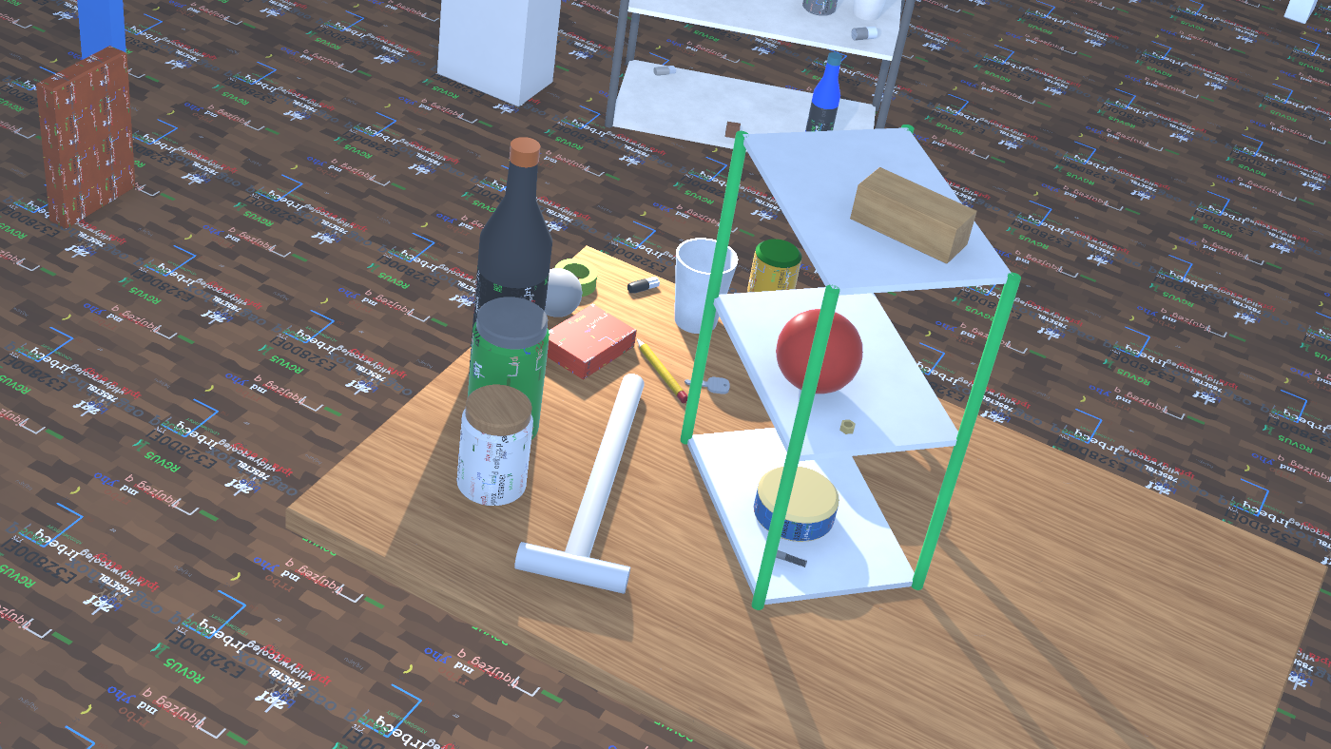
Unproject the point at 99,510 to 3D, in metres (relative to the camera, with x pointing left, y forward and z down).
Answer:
(0.902, 2.822, 0.217)

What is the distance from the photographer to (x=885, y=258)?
5.082ft

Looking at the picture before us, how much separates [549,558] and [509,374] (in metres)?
0.20

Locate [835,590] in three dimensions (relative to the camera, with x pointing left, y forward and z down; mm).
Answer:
(-169, 1763, 215)

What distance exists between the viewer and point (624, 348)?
2.02 metres

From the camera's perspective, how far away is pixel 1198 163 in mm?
4168

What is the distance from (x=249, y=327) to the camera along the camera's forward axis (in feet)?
10.59

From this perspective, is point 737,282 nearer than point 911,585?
No

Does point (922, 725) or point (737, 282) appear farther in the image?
point (737, 282)

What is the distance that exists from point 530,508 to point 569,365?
9.07 inches

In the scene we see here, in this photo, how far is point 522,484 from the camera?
180.2cm

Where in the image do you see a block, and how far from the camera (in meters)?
(913,215), 1.549 meters

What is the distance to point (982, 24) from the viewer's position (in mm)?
4585

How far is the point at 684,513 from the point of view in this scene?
1832 mm

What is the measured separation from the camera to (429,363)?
10.554 feet

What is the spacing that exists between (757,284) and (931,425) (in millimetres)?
381

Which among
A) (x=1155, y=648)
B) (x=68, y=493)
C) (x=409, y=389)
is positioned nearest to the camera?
(x=1155, y=648)

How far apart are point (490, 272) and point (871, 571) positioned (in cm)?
49.9

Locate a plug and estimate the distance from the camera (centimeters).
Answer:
(643, 284), 211.6 centimeters
